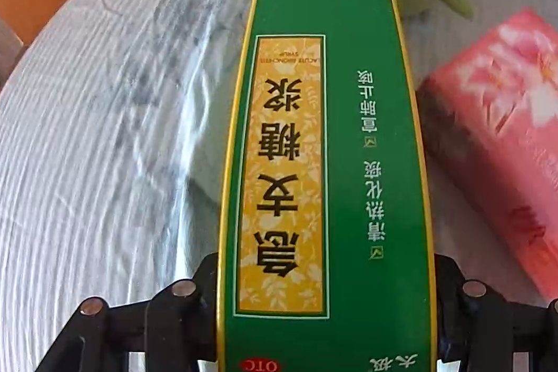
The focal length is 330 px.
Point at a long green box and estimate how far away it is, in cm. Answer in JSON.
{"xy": [327, 167], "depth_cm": 7.9}
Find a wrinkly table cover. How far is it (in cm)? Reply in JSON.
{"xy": [79, 156], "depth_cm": 14.6}
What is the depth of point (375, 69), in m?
0.093
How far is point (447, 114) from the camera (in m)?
0.115
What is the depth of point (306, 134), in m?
0.083
